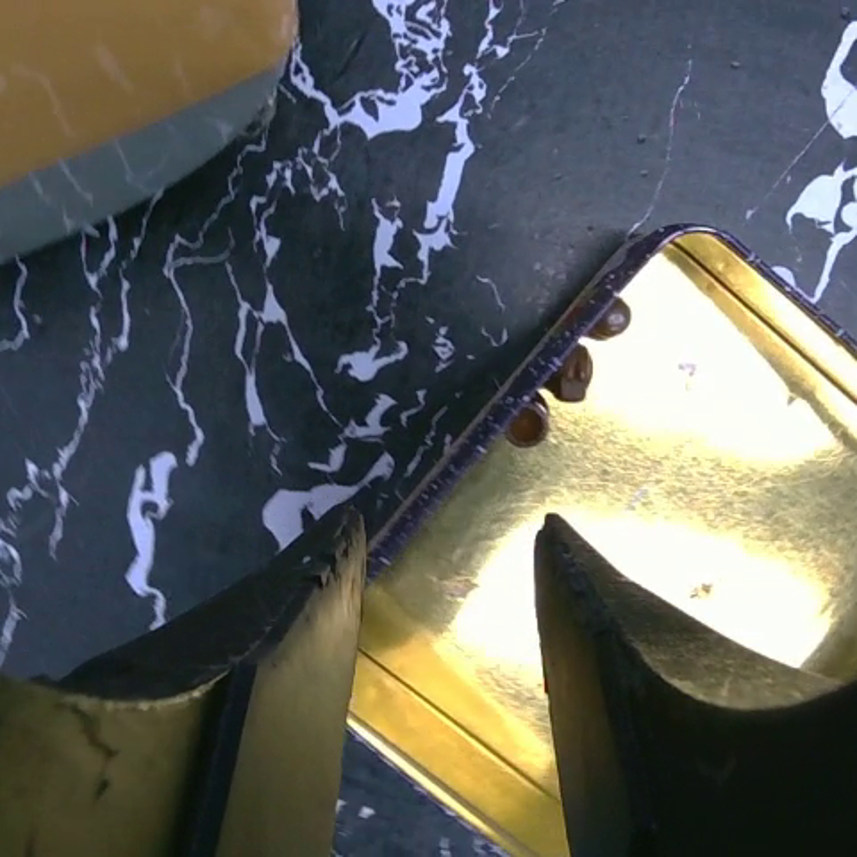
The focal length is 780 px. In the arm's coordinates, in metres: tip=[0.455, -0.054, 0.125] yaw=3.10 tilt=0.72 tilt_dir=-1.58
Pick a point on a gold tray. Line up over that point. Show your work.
Gold tray: at (741, 468)
Going straight down, the gripper lands at: (458, 438)
Error right in the image ≈ 0.091 m
Error up in the image ≈ -0.008 m
Image right, in the arm's axes = (cos(yaw), sin(yaw)) = (cos(3.10), sin(3.10)) = (-0.999, 0.042)
Image up, in the arm's axes = (-sin(yaw), cos(yaw)) = (-0.042, -0.999)
Move = error right · image right + error up · image up = 0.091 · (-0.999, 0.042) + (-0.008) · (-0.042, -0.999) = (-0.091, 0.012) m
Goal = tip + move = (0.455, -0.054) + (-0.091, 0.012) = (0.364, -0.042) m
Distance to move = √((-0.091)² + 0.012²) = 0.092 m
Already lined up (within 0.02 m)? 0.092 ≥ 0.02, so no
